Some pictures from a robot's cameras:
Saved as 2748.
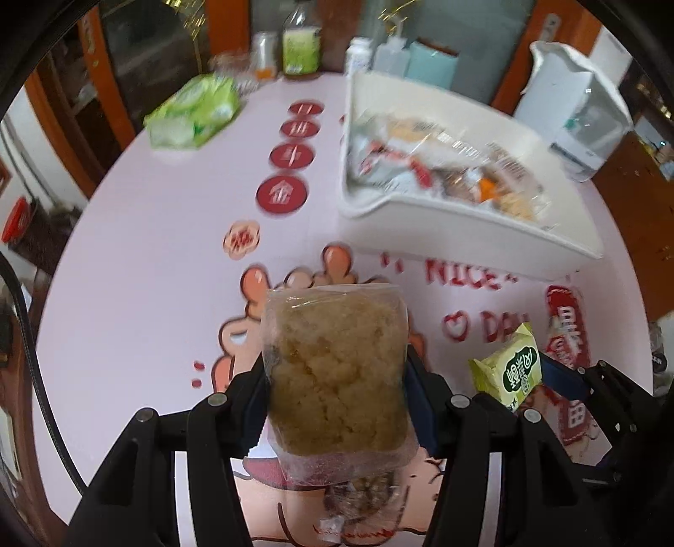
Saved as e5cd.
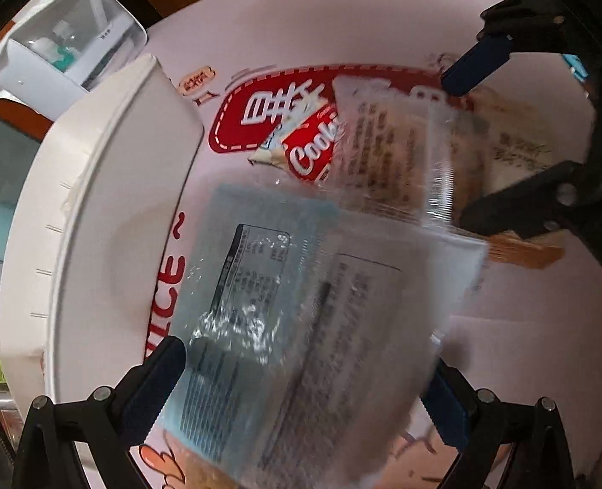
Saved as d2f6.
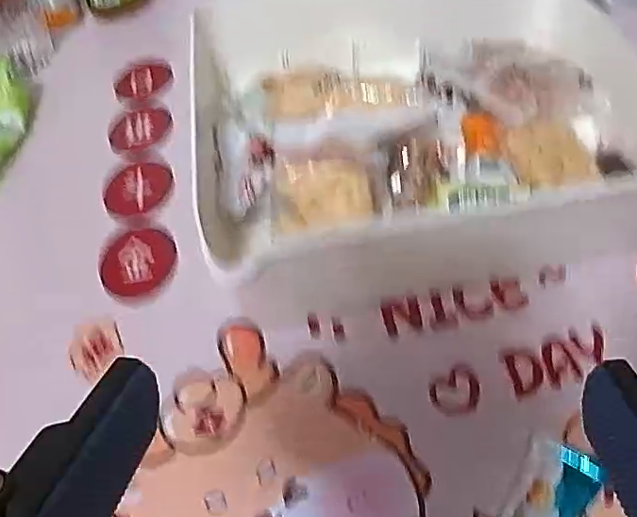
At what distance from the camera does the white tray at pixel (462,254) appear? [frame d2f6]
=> 31.4 cm.
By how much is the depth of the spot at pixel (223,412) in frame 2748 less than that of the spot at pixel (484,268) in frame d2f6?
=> 26.8 cm.
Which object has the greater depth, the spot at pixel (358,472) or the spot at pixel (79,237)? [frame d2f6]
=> The spot at pixel (79,237).
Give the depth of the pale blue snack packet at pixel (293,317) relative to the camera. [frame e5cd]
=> 9.1 cm.
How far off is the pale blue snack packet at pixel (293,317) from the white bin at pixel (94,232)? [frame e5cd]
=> 11.8 cm.
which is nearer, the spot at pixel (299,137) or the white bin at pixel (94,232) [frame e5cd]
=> The white bin at pixel (94,232).
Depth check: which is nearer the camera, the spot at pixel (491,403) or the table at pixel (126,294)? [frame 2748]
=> The spot at pixel (491,403).
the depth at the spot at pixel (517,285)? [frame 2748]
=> 24.1 cm.
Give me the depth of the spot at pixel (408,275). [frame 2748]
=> 23.0 cm.
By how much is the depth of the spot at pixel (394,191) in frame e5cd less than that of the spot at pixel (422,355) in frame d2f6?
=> 23.0 cm.
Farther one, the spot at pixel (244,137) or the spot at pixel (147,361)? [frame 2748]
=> The spot at pixel (244,137).
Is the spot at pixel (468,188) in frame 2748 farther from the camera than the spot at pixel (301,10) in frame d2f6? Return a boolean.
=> False
